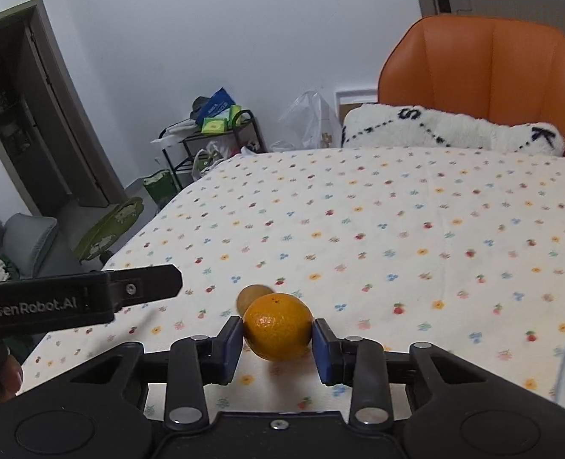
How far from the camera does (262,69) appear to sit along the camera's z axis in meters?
1.592

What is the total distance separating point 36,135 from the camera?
248.7cm

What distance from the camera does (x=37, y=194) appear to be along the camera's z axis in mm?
2791

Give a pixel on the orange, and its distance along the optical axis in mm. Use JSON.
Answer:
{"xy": [278, 327], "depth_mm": 131}

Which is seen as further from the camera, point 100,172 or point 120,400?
point 100,172

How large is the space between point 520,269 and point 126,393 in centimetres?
23.1

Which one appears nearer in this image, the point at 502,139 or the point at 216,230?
the point at 216,230

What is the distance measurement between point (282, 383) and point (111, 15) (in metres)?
2.489

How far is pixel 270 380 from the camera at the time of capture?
0.167 m

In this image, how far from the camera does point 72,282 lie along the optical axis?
0.108 meters

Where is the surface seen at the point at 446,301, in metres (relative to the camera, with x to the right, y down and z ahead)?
(0.102, 0.043, 0.176)

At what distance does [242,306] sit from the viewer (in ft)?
0.639

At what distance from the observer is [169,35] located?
162.5cm

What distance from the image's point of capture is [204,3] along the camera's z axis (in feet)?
4.672

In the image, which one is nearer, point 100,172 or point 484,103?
point 484,103

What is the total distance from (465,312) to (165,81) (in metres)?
2.187

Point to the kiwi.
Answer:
(252, 295)

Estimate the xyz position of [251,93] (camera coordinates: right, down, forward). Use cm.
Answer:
(-17.8, -78.6, 171.1)

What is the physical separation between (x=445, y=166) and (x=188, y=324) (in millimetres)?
290
